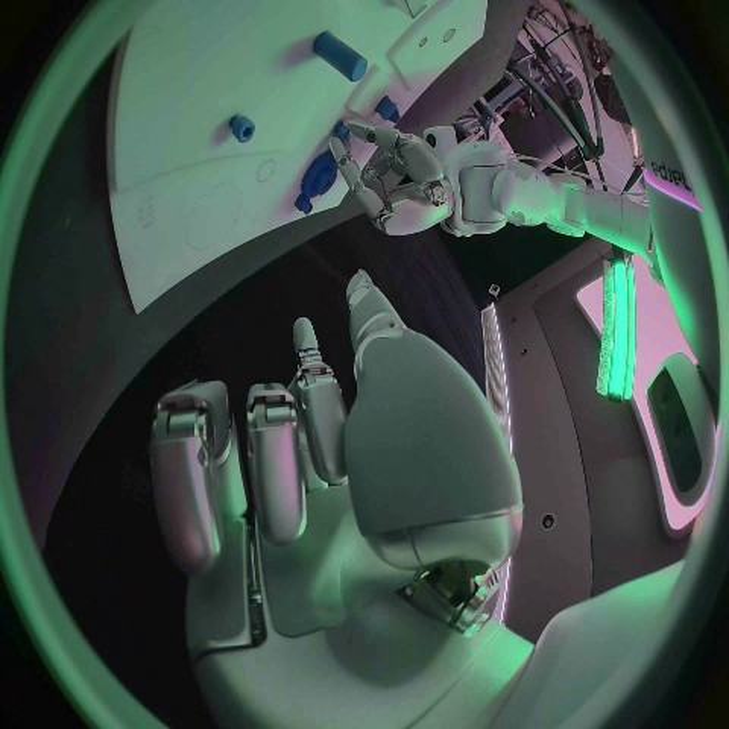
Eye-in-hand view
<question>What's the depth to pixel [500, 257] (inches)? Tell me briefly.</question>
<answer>The z-distance from the camera to pixel [500, 257] is 84.1 in.</answer>
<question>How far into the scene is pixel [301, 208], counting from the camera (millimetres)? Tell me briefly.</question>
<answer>Pixel [301, 208] has a depth from the camera of 253 mm.</answer>
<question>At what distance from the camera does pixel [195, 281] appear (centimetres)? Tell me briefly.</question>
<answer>From where the picture was taken, pixel [195, 281] is about 20.0 cm away.</answer>
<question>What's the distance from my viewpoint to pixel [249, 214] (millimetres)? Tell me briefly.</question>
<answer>Relative to the camera, pixel [249, 214] sits at a depth of 194 mm.</answer>
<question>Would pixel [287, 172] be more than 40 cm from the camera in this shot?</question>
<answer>No</answer>
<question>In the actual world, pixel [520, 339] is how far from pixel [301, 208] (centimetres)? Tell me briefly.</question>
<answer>The estimated distance from pixel [301, 208] to pixel [520, 339] is 258.0 cm.</answer>
